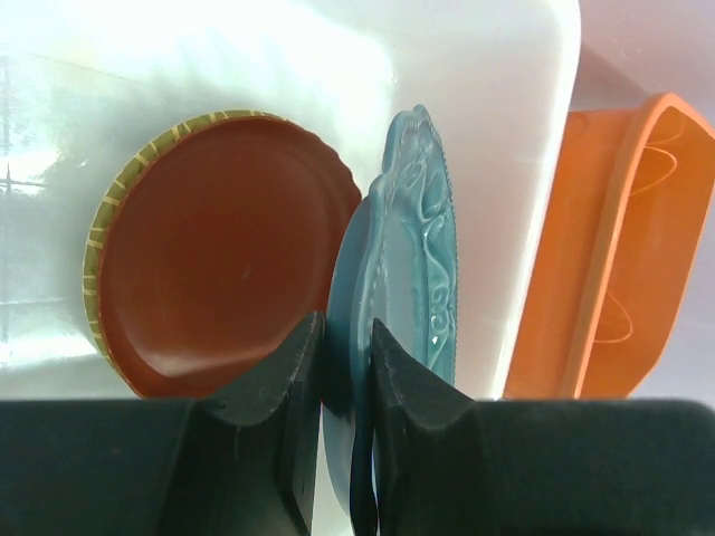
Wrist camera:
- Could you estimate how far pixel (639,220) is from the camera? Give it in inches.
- 22.5 inches
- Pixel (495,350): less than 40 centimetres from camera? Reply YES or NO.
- YES
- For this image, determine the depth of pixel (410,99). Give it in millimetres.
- 324 millimetres
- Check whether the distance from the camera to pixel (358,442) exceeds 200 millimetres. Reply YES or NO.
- NO
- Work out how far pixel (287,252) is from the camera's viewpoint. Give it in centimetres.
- 27.0 centimetres
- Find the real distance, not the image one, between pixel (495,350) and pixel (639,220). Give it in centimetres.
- 40.9 centimetres
